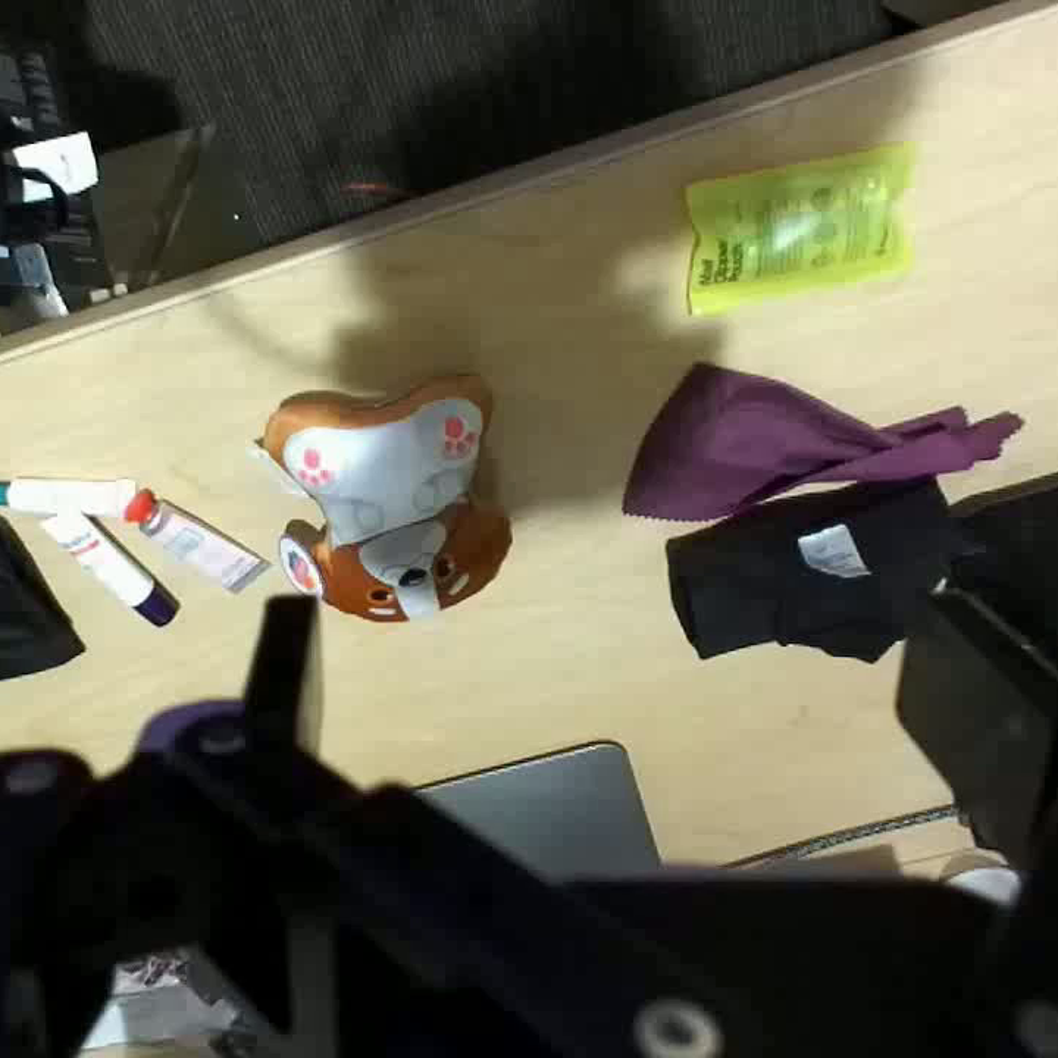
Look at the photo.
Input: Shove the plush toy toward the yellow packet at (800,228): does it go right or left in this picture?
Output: right
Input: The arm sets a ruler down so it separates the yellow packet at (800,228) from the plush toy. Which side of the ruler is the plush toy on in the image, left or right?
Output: left
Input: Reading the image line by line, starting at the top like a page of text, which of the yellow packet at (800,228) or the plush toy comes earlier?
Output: the yellow packet
